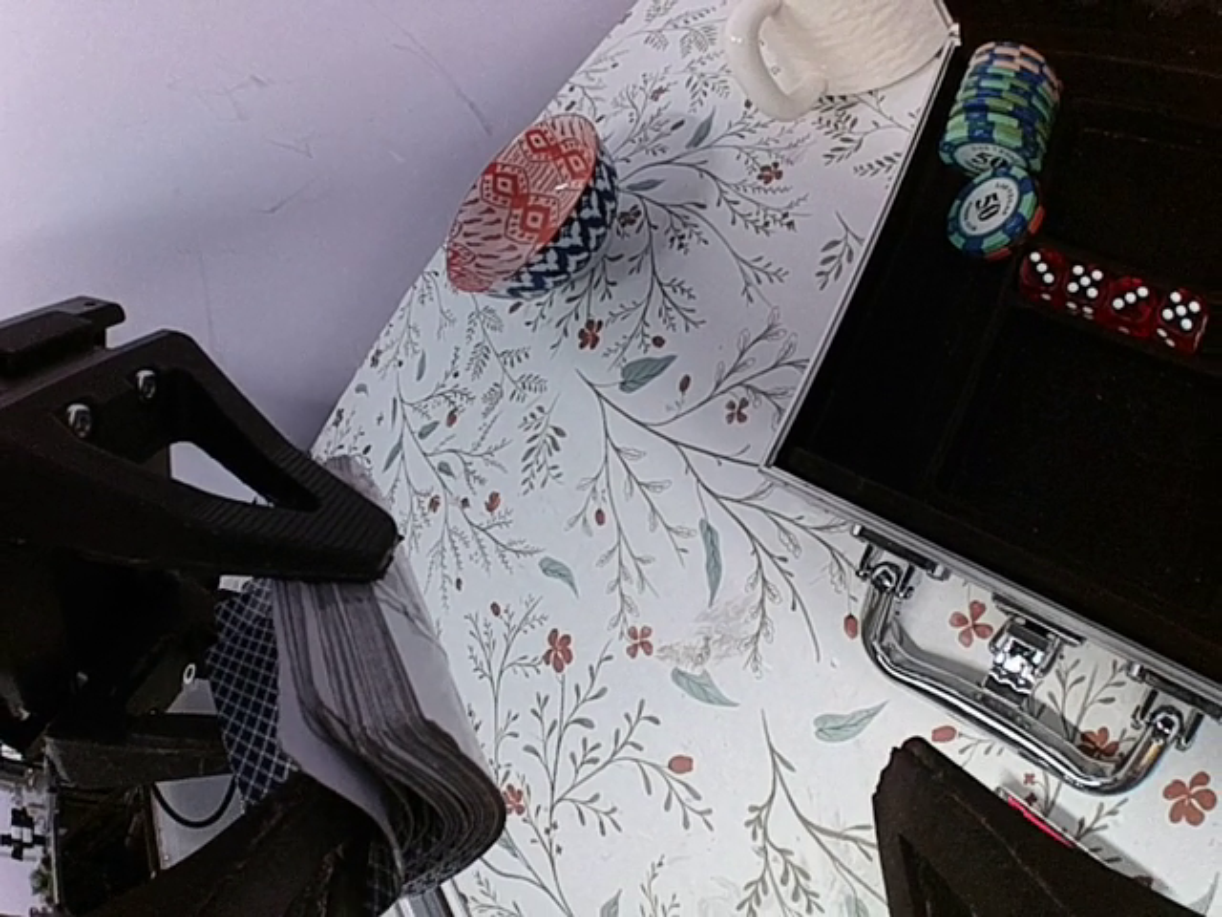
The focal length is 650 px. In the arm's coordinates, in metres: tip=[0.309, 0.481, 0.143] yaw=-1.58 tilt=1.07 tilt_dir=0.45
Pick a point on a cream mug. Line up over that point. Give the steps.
Cream mug: at (839, 39)
Spot straight below the gripper: (877, 752)
Error right in the picture ≈ 0.064 m (measured parallel to the ground, though from here the point appears left of the landing spot)
Error up in the picture ≈ 0.280 m
Picture right, in the arm's axes = (cos(yaw), sin(yaw)) = (cos(-1.58), sin(-1.58)) = (-0.009, -1.000)
Picture up, in the arm's axes = (-sin(yaw), cos(yaw)) = (1.000, -0.009)
Move = error right × picture right + error up × picture up = 0.064 × (-0.009, -1.000) + 0.280 × (1.000, -0.009) = (0.279, -0.067) m
Target = tip + move = (0.309, 0.481) + (0.279, -0.067) = (0.588, 0.414) m
Length of the move = √(0.279² + (-0.067)²) = 0.287 m
Lined up to begin with (within 0.02 m)? 0.287 ≥ 0.02, so no
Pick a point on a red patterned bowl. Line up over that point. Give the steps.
Red patterned bowl: at (537, 203)
Spot straight below the gripper: (877, 752)
Error right in the picture ≈ -0.141 m
Error up in the picture ≈ 0.319 m
Picture right, in the arm's axes = (cos(yaw), sin(yaw)) = (cos(-1.58), sin(-1.58)) = (-0.009, -1.000)
Picture up, in the arm's axes = (-sin(yaw), cos(yaw)) = (1.000, -0.009)
Move = error right × picture right + error up × picture up = -0.141 × (-0.009, -1.000) + 0.319 × (1.000, -0.009) = (0.320, 0.138) m
Target = tip + move = (0.309, 0.481) + (0.320, 0.138) = (0.629, 0.619) m
Length of the move = √(0.320² + 0.138²) = 0.348 m
Lined up to begin with (within 0.02 m)? 0.348 ≥ 0.02, so no
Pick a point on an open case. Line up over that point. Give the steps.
Open case: at (1068, 442)
Spot straight below the gripper: (877, 752)
Error right in the picture ≈ 0.082 m
Error up in the picture ≈ 0.083 m
Picture right, in the arm's axes = (cos(yaw), sin(yaw)) = (cos(-1.58), sin(-1.58)) = (-0.009, -1.000)
Picture up, in the arm's axes = (-sin(yaw), cos(yaw)) = (1.000, -0.009)
Move = error right × picture right + error up × picture up = 0.082 × (-0.009, -1.000) + 0.083 × (1.000, -0.009) = (0.082, -0.083) m
Target = tip + move = (0.309, 0.481) + (0.082, -0.083) = (0.391, 0.398) m
Length of the move = √(0.082² + (-0.083)²) = 0.117 m
Lined up to begin with (within 0.02 m)? 0.117 ≥ 0.02, so no
